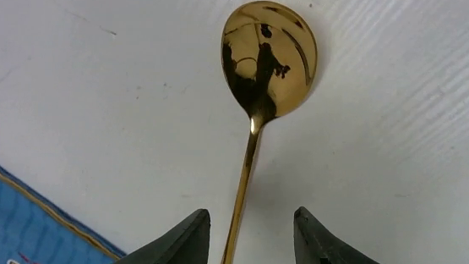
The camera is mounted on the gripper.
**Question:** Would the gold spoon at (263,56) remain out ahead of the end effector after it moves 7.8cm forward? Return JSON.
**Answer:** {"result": false}

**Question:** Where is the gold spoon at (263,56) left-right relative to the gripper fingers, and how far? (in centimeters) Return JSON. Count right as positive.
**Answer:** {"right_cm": 0.6}

